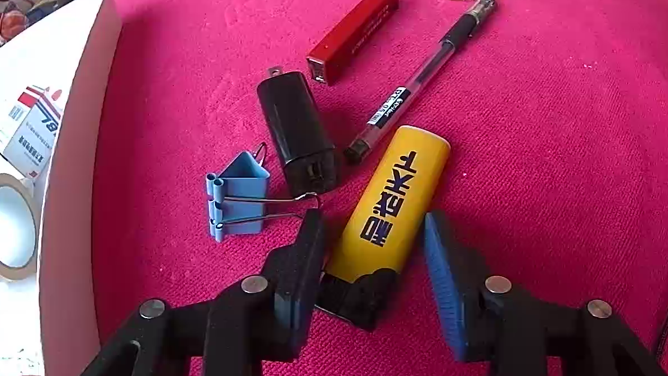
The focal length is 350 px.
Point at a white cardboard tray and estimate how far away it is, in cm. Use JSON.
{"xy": [74, 130], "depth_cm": 12.2}
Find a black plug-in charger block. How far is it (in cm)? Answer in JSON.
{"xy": [299, 133], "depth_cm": 11.8}
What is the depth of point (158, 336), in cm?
5.6
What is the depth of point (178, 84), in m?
0.174
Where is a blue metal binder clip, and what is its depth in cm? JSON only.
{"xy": [237, 201], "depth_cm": 11.0}
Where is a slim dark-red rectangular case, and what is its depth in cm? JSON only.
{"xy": [355, 32], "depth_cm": 17.1}
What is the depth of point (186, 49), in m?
0.192
